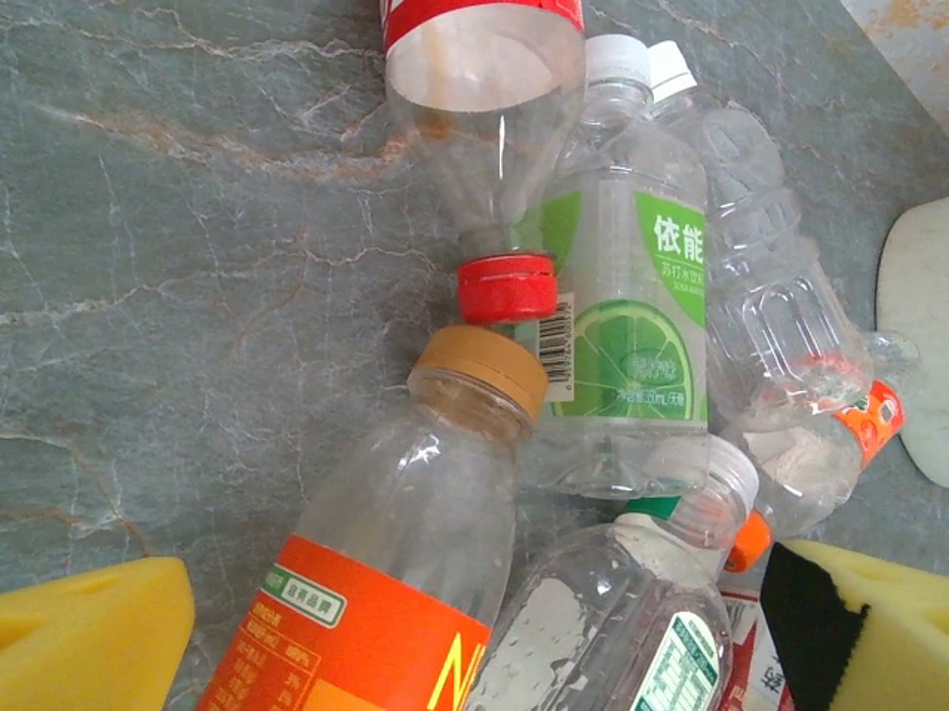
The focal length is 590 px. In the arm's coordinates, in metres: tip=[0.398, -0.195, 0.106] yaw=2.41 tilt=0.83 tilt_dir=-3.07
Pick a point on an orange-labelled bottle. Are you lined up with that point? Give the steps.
Orange-labelled bottle: at (389, 571)
Going straight down, the gripper lands at: (350, 529)
Offset right in the picture ≈ 0.005 m
Offset up in the picture ≈ -0.009 m
Picture right, in the arm's axes = (cos(yaw), sin(yaw)) = (cos(2.41), sin(2.41)) = (-0.744, 0.668)
Picture up, in the arm's axes = (-sin(yaw), cos(yaw)) = (-0.668, -0.744)
Move = offset right · picture right + offset up · picture up = 0.005 · (-0.744, 0.668) + (-0.009) · (-0.668, -0.744) = (0.002, 0.010) m
New position = tip + move = (0.398, -0.195) + (0.002, 0.010) = (0.400, -0.185) m
Distance to move = √(0.002² + 0.010²) = 0.010 m
Lined up (within 0.02 m)? 0.010 < 0.02, so yes
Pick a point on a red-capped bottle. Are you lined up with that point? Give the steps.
Red-capped bottle: at (497, 163)
Going straight down, the gripper lands at: (350, 529)
Offset right in the picture ≈ 0.047 m
Offset up in the picture ≈ 0.100 m
Picture right, in the arm's axes = (cos(yaw), sin(yaw)) = (cos(2.41), sin(2.41)) = (-0.744, 0.668)
Picture up, in the arm's axes = (-sin(yaw), cos(yaw)) = (-0.668, -0.744)
Move = offset right · picture right + offset up · picture up = 0.047 · (-0.744, 0.668) + 0.100 · (-0.668, -0.744) = (-0.102, -0.043) m
New position = tip + move = (0.398, -0.195) + (-0.102, -0.043) = (0.296, -0.238) m
Distance to move = √((-0.102)² + (-0.043)²) = 0.111 m
Lined up (within 0.02 m)? 0.111 ≥ 0.02, so no
